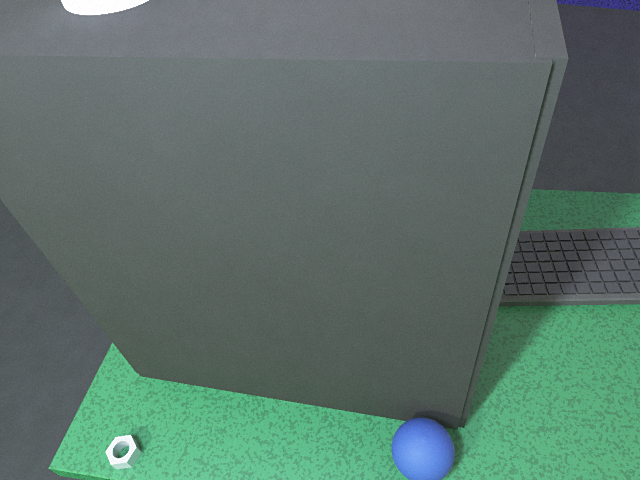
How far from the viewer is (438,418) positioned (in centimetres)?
57.2

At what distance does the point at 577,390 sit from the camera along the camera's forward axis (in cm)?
60.1

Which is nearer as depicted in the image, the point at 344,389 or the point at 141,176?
the point at 141,176

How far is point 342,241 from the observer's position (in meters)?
0.378

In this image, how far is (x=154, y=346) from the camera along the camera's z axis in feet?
1.944

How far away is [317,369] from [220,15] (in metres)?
0.368

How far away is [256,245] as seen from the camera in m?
0.405

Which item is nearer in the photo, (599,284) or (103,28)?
(103,28)

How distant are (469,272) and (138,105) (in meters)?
0.259

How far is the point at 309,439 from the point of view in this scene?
594 millimetres

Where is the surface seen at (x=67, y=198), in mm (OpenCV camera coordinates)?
(-208, -34, 412)

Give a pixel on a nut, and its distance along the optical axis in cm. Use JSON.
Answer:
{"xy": [117, 448], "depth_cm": 60.2}

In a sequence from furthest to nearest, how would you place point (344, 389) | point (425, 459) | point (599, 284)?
1. point (599, 284)
2. point (344, 389)
3. point (425, 459)

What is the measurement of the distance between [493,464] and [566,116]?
1897mm

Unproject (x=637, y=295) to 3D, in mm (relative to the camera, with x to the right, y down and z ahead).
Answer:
(420, 73, 663)

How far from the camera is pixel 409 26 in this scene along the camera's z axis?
28.6 centimetres

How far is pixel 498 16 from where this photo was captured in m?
0.283

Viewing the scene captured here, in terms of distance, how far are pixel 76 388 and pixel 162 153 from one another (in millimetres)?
1355
